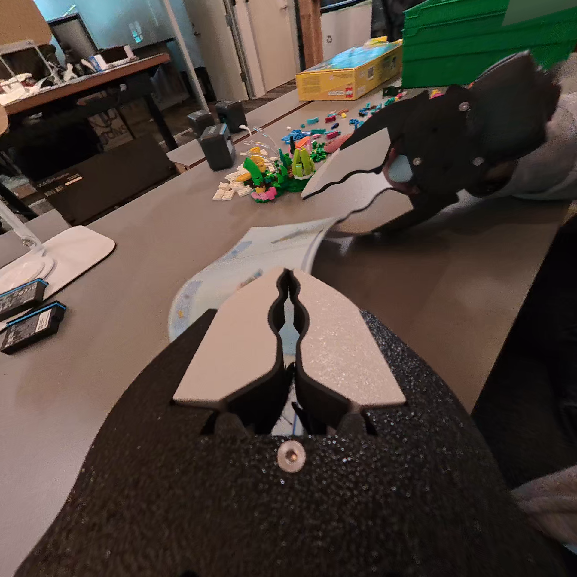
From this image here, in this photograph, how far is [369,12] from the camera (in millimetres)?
3406

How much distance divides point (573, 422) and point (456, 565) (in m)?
0.30

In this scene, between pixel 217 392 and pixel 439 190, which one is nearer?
pixel 217 392

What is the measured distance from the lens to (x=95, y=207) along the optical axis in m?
0.51

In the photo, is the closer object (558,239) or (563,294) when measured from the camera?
(563,294)

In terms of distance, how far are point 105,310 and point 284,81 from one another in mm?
5505

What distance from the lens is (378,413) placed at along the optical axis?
2.42 inches

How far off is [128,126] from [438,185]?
2.88m

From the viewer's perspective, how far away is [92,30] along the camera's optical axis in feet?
8.42

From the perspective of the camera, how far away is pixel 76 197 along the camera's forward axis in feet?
1.62

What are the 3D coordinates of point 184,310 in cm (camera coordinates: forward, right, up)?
(20.9, -9.0, -1.9)

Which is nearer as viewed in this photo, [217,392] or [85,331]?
[217,392]

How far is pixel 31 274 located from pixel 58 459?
0.28m

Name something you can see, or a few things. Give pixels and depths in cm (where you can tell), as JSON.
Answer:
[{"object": "grey table", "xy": [140, 281], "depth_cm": 29.9}, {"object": "yellow box", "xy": [346, 74], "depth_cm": 57.6}, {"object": "open instruction booklet", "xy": [265, 249]}, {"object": "green plant-like lego build", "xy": [271, 175], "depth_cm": 36.4}]

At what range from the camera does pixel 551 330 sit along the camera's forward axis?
264 millimetres

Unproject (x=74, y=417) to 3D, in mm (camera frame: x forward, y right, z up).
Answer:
(197, -175, -105)

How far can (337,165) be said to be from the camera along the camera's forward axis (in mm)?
221

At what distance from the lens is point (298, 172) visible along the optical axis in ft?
1.13
